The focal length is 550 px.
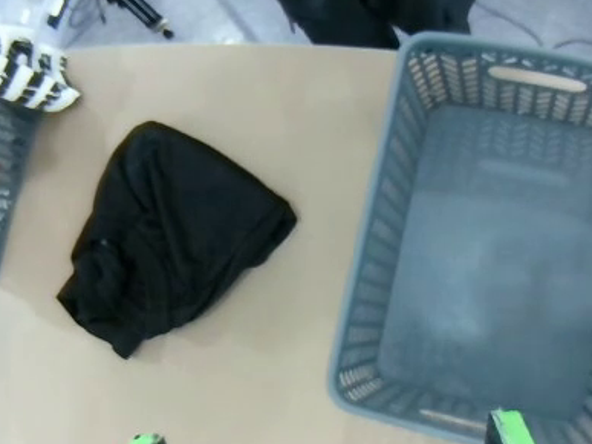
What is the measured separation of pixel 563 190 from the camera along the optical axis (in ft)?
1.570

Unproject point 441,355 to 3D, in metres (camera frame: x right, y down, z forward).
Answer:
(0.133, 0.122, 0.490)

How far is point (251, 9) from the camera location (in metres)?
1.699

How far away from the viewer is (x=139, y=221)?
58.5 cm

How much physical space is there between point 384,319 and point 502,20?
1.236 meters

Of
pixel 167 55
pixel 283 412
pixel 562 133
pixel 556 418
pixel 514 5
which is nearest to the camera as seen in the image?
pixel 556 418

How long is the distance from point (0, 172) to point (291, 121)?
0.404 m

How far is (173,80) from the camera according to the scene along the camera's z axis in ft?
2.148

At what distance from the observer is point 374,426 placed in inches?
19.81

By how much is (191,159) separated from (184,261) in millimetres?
109

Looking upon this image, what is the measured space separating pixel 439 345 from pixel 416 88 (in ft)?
0.769

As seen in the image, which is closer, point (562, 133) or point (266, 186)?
point (562, 133)

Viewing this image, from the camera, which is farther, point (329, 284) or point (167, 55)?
point (167, 55)

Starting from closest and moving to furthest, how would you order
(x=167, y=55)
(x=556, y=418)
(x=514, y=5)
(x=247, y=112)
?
(x=556, y=418), (x=247, y=112), (x=167, y=55), (x=514, y=5)

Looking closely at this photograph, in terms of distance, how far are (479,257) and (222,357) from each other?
0.281m

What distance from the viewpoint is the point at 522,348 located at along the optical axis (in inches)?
18.34

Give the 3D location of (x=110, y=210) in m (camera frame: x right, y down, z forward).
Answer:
(-0.208, -0.017, 0.604)

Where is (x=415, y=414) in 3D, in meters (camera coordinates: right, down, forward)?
(0.093, 0.150, 0.411)

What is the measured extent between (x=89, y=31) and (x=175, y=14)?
1.260 feet

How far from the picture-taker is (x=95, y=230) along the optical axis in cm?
60.5

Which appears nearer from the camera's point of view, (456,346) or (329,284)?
(456,346)

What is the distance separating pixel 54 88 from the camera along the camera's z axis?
0.655 metres

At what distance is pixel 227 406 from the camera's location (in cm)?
55.9
